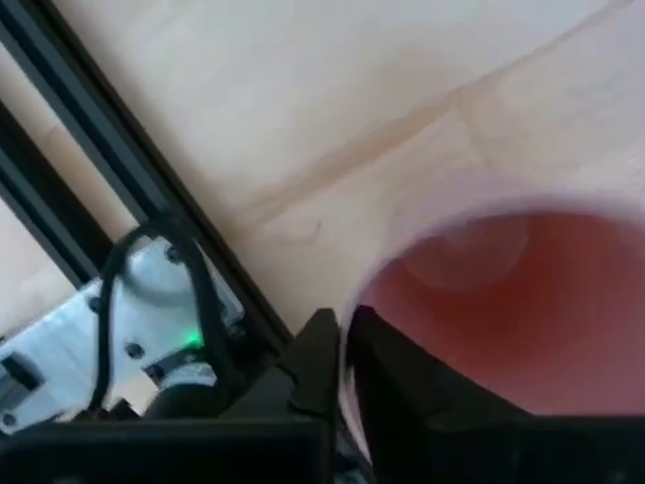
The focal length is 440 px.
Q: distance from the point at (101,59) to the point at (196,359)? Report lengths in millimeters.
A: 154 mm.
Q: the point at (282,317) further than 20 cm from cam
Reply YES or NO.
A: YES.
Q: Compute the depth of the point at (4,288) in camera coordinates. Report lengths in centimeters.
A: 26.2 cm.
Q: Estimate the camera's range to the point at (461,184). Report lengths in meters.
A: 0.214 m.
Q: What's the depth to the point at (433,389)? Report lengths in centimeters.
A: 6.6 cm.
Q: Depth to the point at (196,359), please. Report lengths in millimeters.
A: 184 mm.
